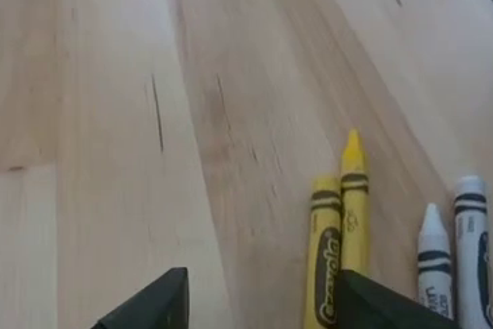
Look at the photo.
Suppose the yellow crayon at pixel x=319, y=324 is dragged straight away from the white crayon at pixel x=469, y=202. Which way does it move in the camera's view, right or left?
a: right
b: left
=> b
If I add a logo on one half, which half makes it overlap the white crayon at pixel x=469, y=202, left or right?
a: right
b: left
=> a
